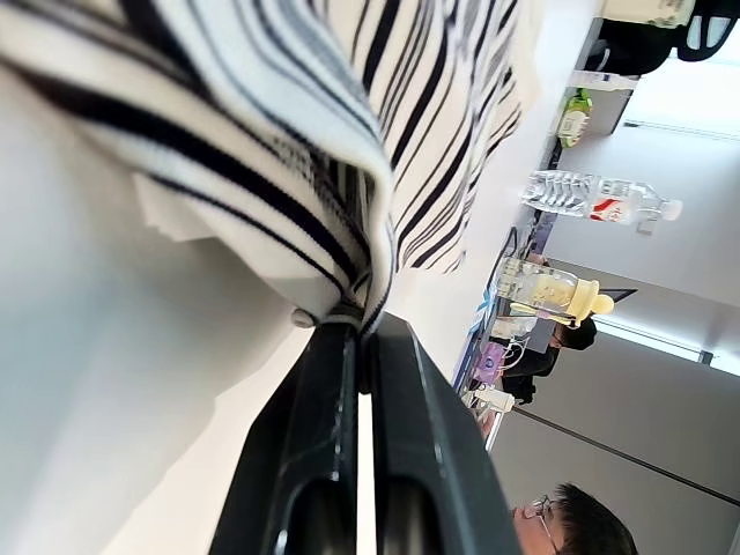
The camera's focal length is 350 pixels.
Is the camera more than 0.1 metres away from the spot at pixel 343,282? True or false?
False
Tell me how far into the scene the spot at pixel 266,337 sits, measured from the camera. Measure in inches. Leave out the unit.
3.8
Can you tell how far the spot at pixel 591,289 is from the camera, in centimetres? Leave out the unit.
61.4
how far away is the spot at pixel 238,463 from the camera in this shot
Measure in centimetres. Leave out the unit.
6.3
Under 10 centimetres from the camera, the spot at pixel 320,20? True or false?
True
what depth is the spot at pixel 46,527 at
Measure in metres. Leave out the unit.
0.074
